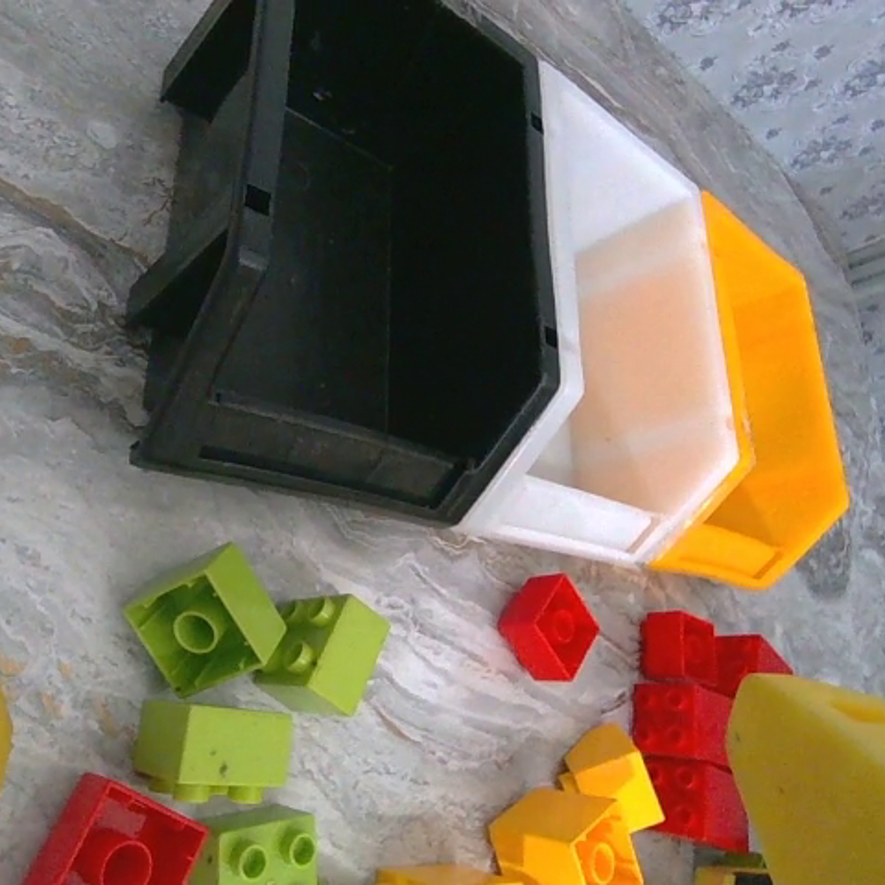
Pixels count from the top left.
If the yellow brick near (609, 769) must end up exactly halfway across the photo, which way does it travel, right or left? Format: JSON Answer: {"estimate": "left"}
If a crop mistakenly cut the yellow brick near (609, 769) out of the photo, which half was kept, left or right? Format: JSON Answer: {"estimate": "left"}
